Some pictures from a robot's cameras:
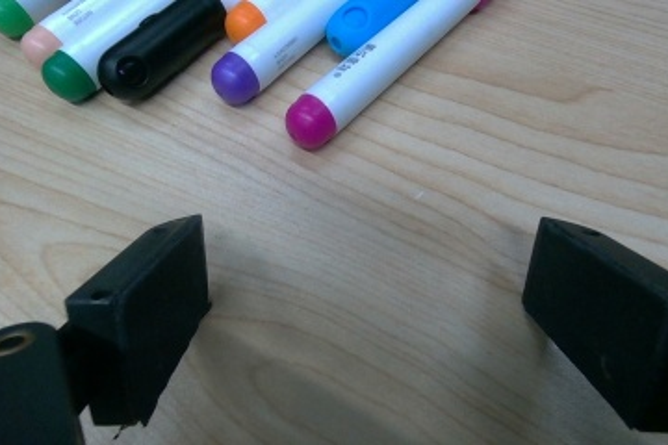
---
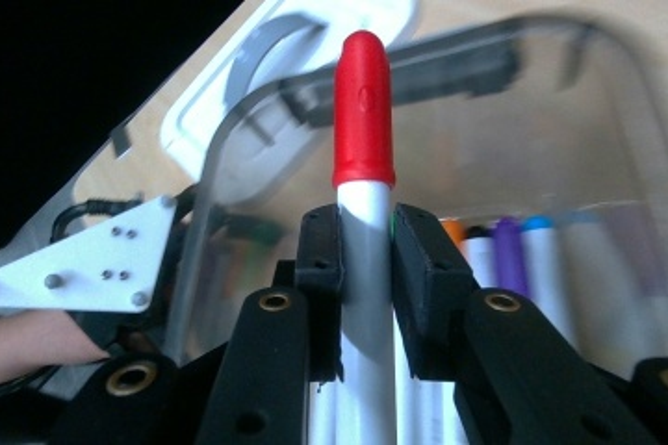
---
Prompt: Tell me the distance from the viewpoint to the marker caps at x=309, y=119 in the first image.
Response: 11.4 centimeters

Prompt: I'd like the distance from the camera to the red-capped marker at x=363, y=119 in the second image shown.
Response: 10.7 centimeters

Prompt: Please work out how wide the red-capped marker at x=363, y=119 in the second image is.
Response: 1.6 centimeters

